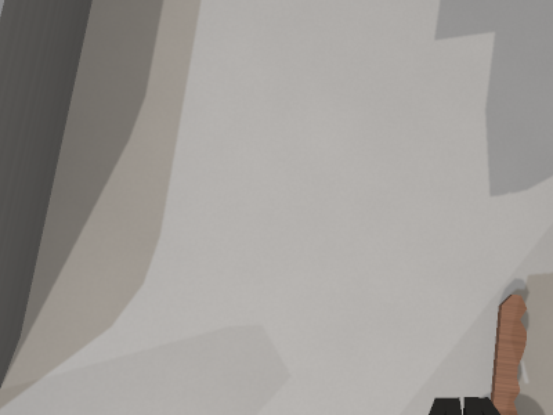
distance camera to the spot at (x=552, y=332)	0.158 meters
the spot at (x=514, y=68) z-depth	0.172 meters
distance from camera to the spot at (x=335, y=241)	0.163 meters
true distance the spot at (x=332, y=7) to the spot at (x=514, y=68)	0.051 meters
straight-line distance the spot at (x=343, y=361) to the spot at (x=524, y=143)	0.072 meters
